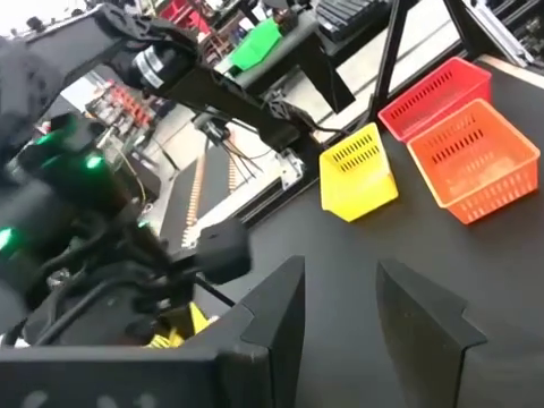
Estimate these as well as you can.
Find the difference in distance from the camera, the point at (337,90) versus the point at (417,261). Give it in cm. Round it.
About 62cm.
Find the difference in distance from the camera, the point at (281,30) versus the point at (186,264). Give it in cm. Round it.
About 75cm.
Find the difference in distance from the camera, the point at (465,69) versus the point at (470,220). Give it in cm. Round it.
About 12cm.
